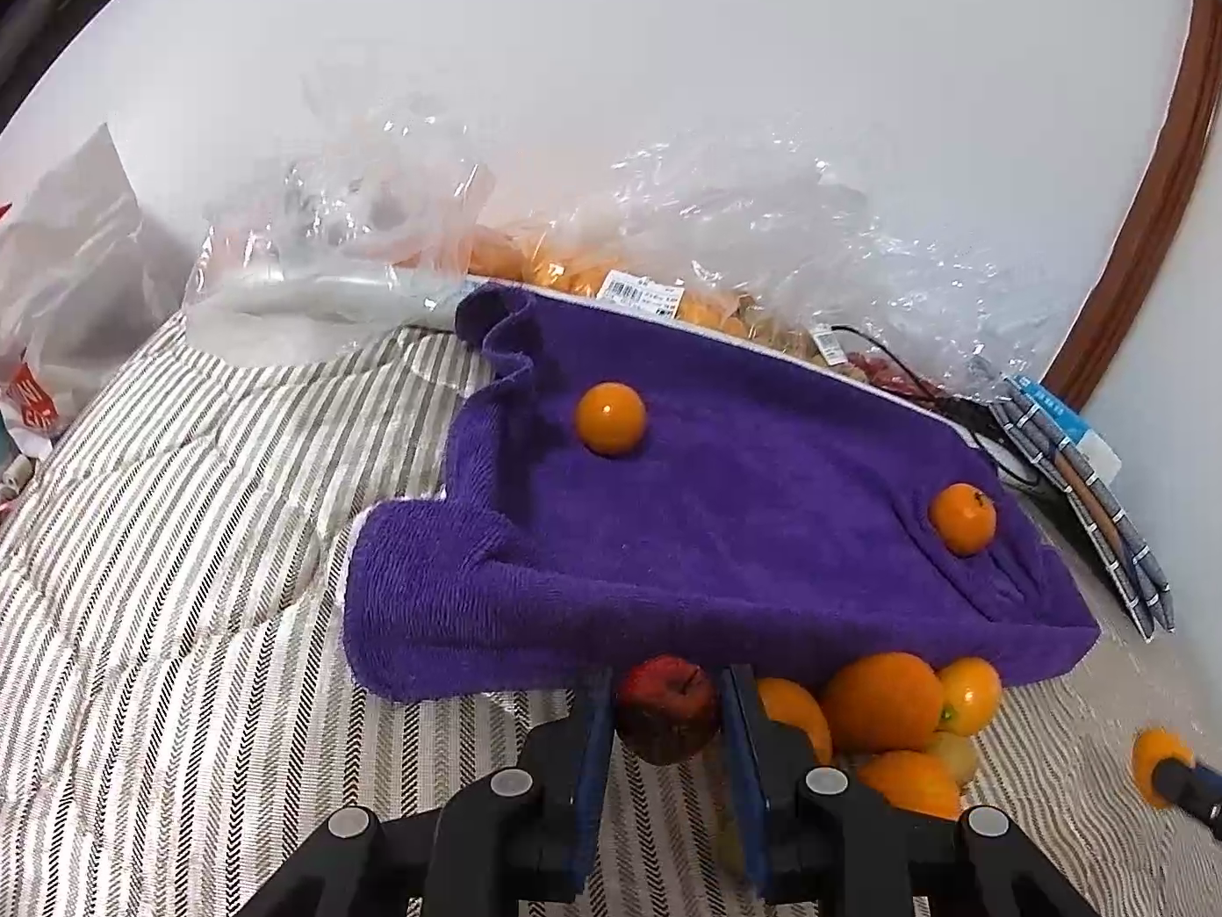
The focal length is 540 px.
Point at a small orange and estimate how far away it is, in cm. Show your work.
Location: (613, 409)
Edges: (611, 382), (611, 456)
Size in the image = 456 - 382 = 74 px
Actual size ≈ 3.2 cm
Depth = focal length × actual size / size in the image = 540 × 3.2 / 74 = 23.4 cm
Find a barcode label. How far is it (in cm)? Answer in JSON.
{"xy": [628, 291], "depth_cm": 35.2}
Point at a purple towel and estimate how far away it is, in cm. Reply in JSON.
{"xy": [764, 529], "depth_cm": 24.1}
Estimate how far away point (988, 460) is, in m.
0.376
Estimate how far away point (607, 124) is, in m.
0.337
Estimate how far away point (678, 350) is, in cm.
30.0
